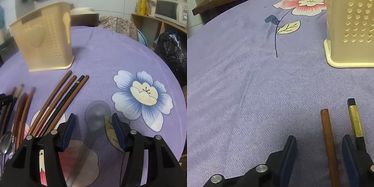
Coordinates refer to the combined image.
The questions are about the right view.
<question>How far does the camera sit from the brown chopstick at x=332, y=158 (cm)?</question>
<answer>11.0 cm</answer>
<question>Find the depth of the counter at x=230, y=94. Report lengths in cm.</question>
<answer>17.6 cm</answer>
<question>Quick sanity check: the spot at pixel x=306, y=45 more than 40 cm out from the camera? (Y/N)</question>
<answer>N</answer>
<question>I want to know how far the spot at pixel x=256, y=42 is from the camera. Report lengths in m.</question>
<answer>0.233 m</answer>
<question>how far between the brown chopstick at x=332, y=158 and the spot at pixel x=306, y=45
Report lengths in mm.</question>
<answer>154 mm</answer>
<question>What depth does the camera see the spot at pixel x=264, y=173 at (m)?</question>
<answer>0.074 m</answer>
